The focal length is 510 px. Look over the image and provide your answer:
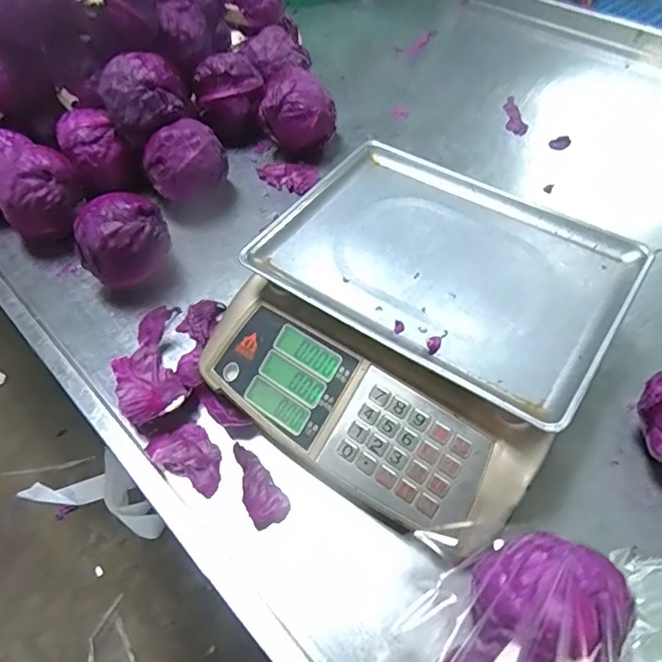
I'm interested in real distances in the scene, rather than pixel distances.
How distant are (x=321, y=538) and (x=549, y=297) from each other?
1.103ft

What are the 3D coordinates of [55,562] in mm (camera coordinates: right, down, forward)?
(-668, 562, 1239)

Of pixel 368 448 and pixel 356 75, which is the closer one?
pixel 368 448

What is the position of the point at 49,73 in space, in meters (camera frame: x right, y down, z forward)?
(-0.424, -0.387, 0.770)

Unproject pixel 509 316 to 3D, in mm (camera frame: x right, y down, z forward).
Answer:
(164, -13, 469)

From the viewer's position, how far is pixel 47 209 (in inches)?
26.41

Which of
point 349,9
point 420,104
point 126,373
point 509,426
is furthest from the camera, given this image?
point 349,9

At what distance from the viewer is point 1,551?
4.143 feet

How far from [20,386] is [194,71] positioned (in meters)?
1.195

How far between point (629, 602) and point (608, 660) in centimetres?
4.4

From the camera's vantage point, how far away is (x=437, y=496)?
0.437 m

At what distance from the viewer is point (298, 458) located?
0.491 meters

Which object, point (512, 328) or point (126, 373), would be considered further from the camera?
point (126, 373)

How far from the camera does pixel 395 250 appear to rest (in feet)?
1.733

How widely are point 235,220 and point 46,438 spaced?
106.3 cm

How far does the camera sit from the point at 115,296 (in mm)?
663

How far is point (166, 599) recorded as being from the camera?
3.822 ft

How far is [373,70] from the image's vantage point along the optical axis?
92.4 cm

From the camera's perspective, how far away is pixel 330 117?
29.77 inches

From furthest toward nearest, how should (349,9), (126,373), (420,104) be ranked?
1. (349,9)
2. (420,104)
3. (126,373)

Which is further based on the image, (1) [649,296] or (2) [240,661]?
(2) [240,661]

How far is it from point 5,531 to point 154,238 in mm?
1084

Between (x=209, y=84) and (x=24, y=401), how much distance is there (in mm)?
1191
